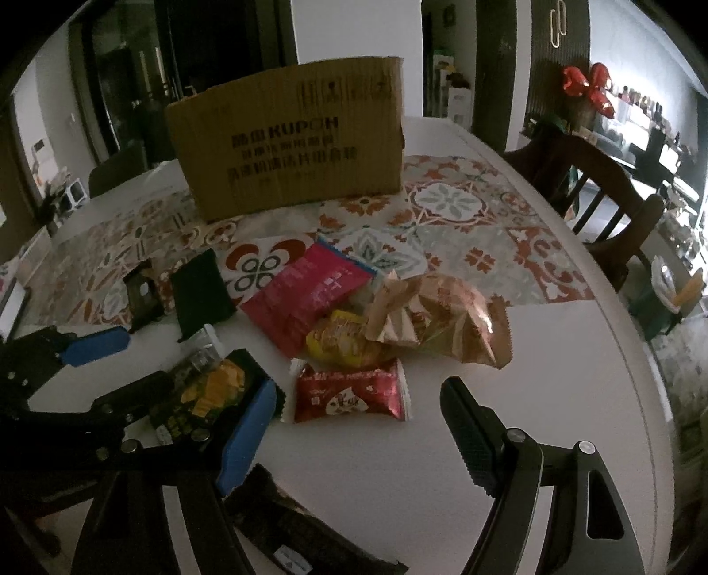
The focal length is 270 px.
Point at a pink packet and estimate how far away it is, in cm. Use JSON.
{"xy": [305, 296], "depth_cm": 16.1}
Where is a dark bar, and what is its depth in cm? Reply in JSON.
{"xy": [292, 530], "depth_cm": 9.0}
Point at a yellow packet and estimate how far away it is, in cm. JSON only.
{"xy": [341, 340], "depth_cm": 14.6}
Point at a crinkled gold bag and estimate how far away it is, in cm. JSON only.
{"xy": [442, 318], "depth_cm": 13.4}
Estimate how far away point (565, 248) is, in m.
0.21
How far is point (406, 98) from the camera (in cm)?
105.3
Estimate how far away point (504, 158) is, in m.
0.46
